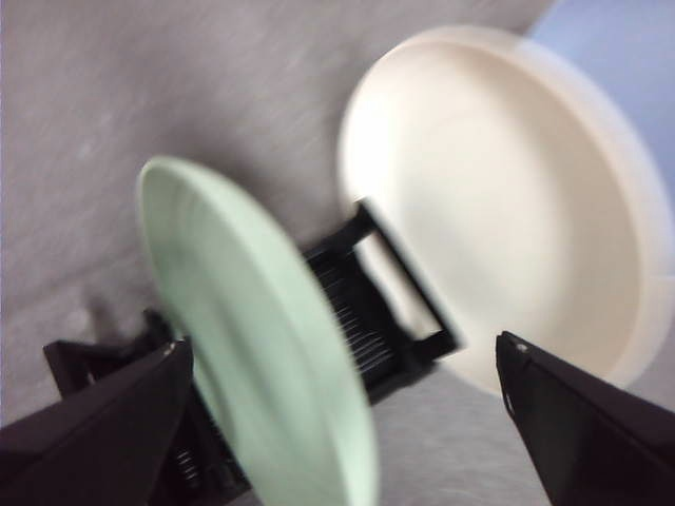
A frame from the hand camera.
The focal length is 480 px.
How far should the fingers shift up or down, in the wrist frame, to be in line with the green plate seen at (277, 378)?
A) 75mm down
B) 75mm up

A)

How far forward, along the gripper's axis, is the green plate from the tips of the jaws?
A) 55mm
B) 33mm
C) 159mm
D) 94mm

D)

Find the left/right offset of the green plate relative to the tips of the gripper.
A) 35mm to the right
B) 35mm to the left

B)

